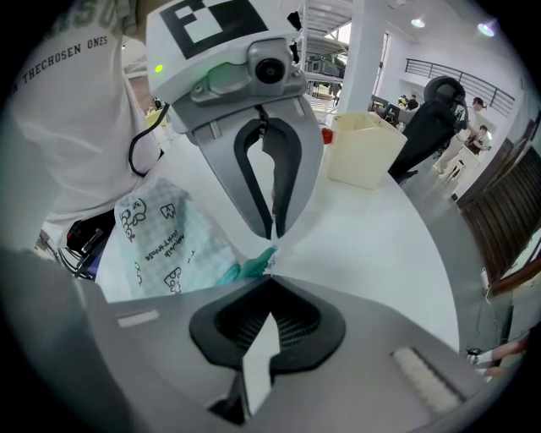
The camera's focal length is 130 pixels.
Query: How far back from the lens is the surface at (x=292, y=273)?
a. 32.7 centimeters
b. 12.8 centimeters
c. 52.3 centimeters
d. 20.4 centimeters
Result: b.
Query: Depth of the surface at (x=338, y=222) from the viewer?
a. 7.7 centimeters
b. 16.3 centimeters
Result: b.
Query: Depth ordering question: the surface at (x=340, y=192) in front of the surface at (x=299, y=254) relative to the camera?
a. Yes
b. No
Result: b.
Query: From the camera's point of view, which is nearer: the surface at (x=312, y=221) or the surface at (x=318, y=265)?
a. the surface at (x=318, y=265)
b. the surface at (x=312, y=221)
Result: a.
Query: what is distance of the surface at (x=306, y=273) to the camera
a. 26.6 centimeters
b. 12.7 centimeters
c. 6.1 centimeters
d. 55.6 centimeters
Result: b.
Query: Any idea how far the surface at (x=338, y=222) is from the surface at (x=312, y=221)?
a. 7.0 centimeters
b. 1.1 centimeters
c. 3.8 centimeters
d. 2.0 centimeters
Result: c.
